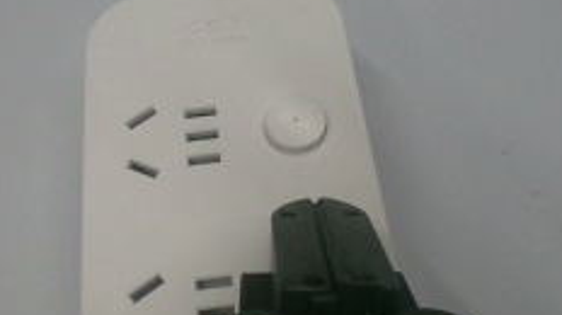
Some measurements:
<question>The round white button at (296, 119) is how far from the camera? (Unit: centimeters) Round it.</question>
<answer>About 12 cm.</answer>
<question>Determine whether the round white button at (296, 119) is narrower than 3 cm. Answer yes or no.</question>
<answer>yes</answer>
